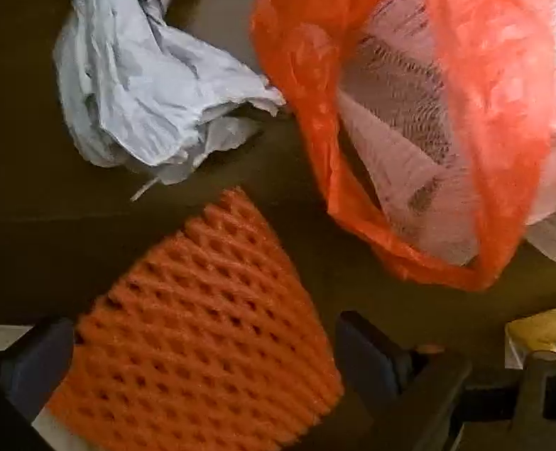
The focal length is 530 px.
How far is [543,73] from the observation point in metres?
0.105

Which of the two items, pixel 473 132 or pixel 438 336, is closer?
pixel 473 132

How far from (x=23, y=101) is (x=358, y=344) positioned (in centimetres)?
15.5

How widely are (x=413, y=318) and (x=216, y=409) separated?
0.082 meters

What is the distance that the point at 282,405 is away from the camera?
0.171 meters

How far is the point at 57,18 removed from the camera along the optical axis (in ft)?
0.603

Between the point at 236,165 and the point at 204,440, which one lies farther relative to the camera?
the point at 236,165

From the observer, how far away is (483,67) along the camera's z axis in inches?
4.31

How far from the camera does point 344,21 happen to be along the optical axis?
0.138m

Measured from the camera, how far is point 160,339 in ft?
0.513

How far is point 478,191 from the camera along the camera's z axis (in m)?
0.118

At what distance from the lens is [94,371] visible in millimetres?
151

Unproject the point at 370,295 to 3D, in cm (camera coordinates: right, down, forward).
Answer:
(3.5, 2.6, 19.7)

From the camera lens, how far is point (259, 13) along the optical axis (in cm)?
15.8

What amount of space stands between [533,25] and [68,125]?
0.489 feet

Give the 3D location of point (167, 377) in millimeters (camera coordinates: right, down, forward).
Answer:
(-33, 47, 157)

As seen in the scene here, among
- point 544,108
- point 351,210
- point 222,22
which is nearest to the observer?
point 544,108

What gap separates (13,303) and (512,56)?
199 mm

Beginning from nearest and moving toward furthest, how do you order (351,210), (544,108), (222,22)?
(544,108) < (351,210) < (222,22)

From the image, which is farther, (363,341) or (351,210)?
(351,210)

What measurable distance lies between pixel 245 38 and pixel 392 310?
114 millimetres

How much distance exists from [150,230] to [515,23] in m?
0.143

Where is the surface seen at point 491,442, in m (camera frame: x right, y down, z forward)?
(0.032, 0.031, 0.069)
